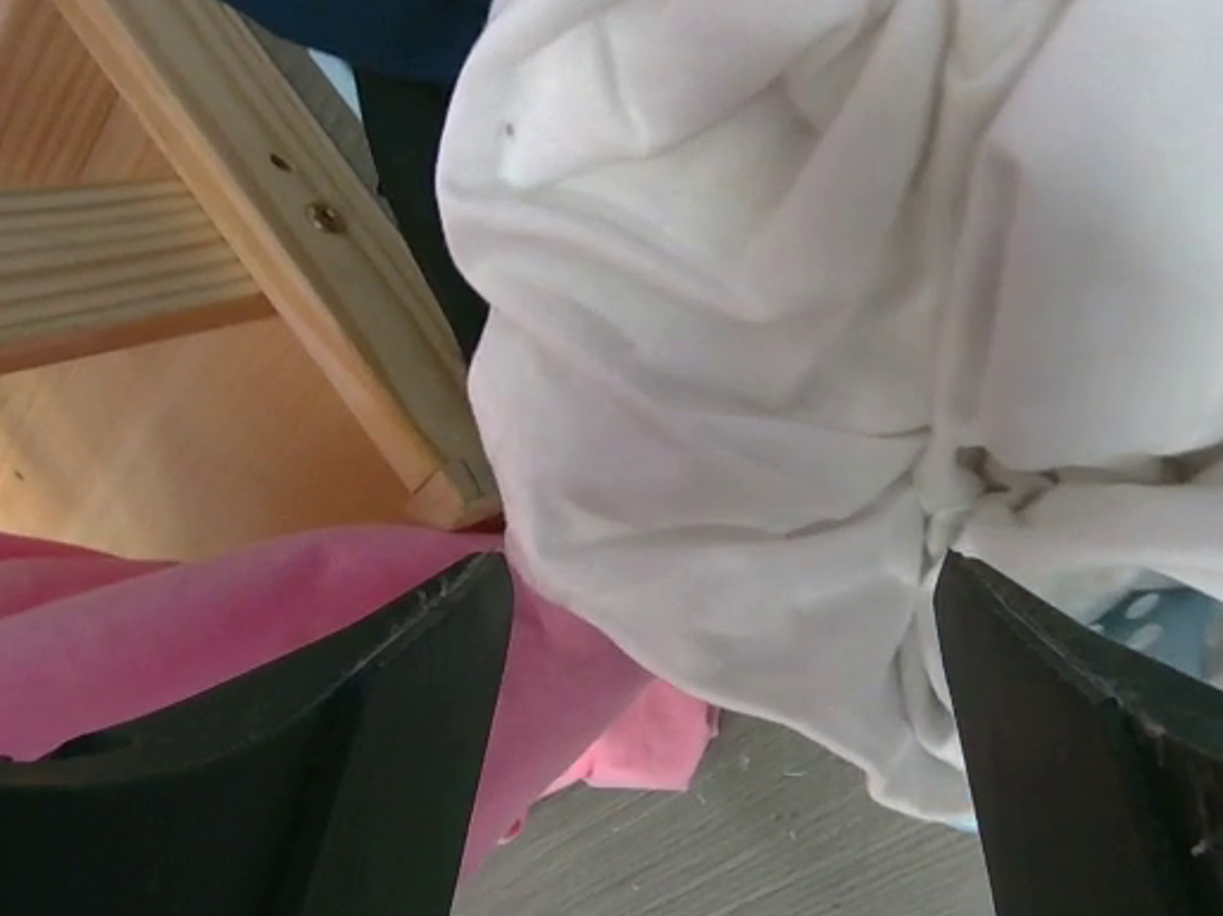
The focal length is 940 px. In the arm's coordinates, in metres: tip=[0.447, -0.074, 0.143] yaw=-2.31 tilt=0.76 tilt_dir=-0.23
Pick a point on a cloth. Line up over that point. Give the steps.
Cloth: at (860, 193)
Going straight down, the gripper lands at: (781, 534)
Offset right in the picture: about 0.012 m
Offset up in the picture: about 0.060 m
Picture right, in the arm's axes = (cos(yaw), sin(yaw)) = (cos(-2.31), sin(-2.31)) = (-0.674, -0.739)
Picture up, in the arm's axes = (-sin(yaw), cos(yaw)) = (0.739, -0.674)
Move = offset right * picture right + offset up * picture up = 0.012 * (-0.674, -0.739) + 0.060 * (0.739, -0.674) = (0.036, -0.049) m
Target = tip + move = (0.447, -0.074) + (0.036, -0.049) = (0.483, -0.123) m
Length of the move = sqrt(0.036^2 + (-0.049)^2) = 0.061 m
Lined up to begin with (within 0.02 m)? 0.061 >= 0.02, so no
